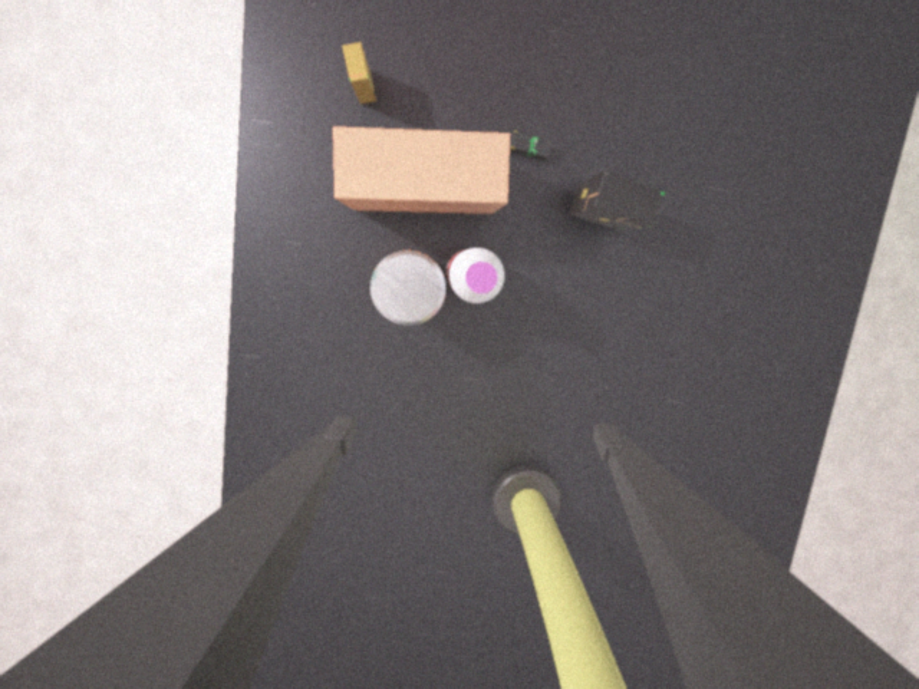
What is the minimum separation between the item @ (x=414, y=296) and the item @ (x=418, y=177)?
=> About 46mm
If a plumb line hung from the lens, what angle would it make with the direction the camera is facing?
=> About 11°
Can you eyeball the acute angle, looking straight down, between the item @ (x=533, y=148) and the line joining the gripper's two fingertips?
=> About 13°
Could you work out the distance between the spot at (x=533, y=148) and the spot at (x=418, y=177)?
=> About 170mm
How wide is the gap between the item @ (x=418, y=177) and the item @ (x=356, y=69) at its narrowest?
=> About 54mm
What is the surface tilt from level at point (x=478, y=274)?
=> About 0°
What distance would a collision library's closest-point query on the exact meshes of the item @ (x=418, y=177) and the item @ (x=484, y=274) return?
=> About 43mm
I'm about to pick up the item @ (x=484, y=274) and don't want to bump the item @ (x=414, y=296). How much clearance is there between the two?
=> About 6mm
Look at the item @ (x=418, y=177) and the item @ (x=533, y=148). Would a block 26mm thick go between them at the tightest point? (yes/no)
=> No
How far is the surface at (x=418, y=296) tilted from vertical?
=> About 90°
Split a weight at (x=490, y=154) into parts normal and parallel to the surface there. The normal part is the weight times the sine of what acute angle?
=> About 90°
